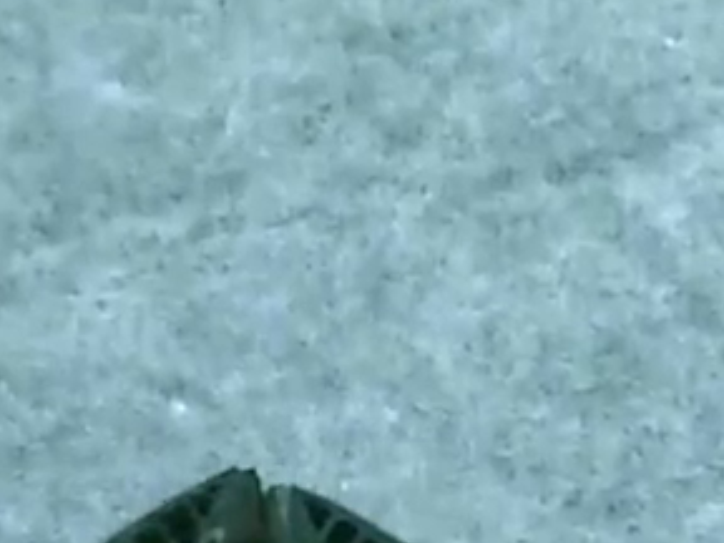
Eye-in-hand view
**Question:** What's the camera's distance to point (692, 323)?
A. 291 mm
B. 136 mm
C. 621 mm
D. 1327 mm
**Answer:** B

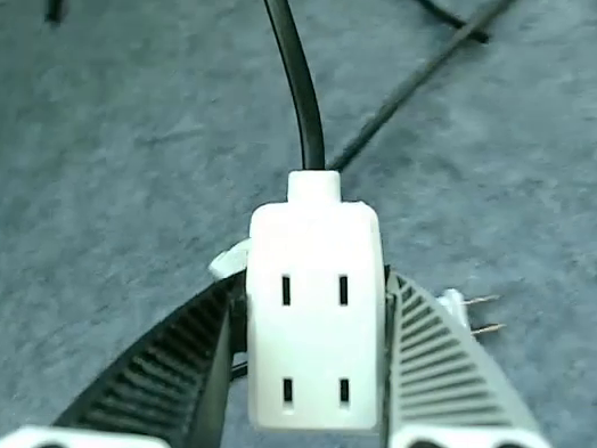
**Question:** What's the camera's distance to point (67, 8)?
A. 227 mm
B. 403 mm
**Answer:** A

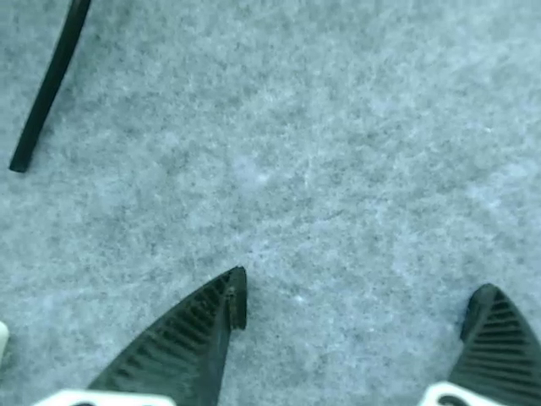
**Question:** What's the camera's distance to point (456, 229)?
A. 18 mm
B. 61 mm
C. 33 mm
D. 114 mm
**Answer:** D

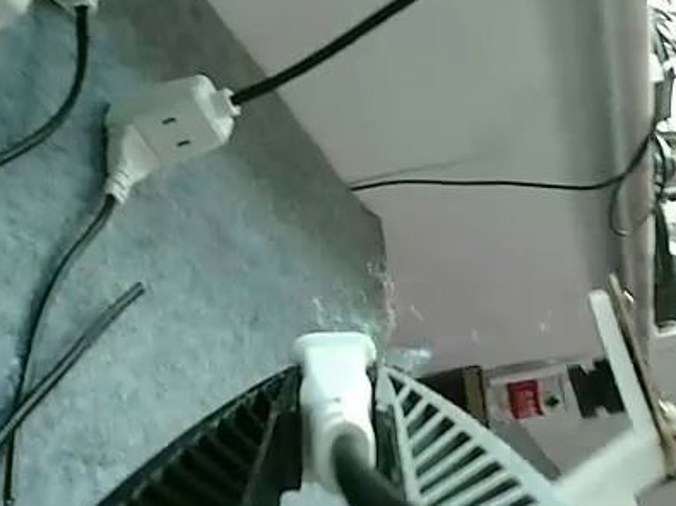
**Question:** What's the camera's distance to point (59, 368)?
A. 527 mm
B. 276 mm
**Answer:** B

